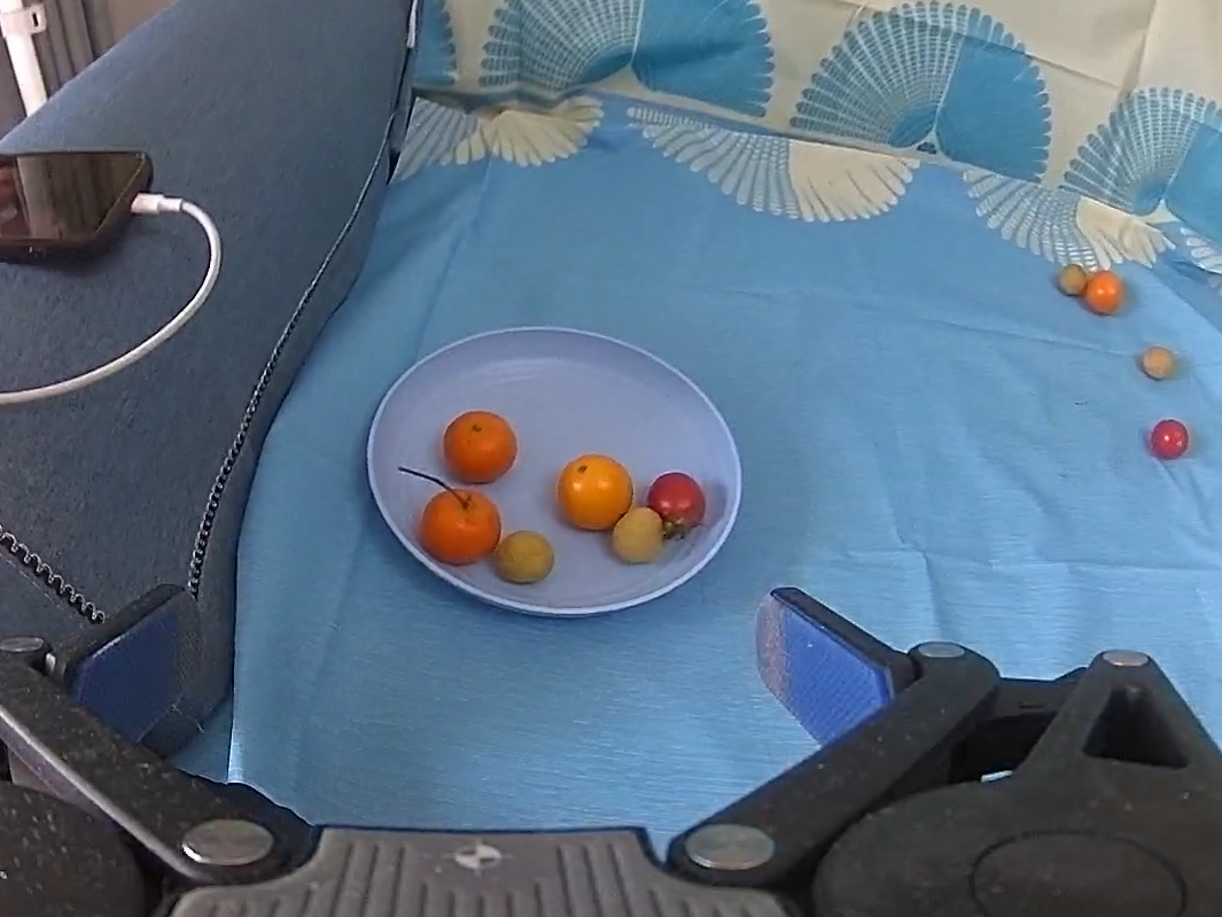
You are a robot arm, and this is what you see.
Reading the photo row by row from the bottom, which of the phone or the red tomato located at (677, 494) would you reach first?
The red tomato
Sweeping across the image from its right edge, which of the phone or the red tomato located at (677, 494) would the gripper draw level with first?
The red tomato
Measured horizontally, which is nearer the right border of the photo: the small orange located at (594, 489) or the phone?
The small orange
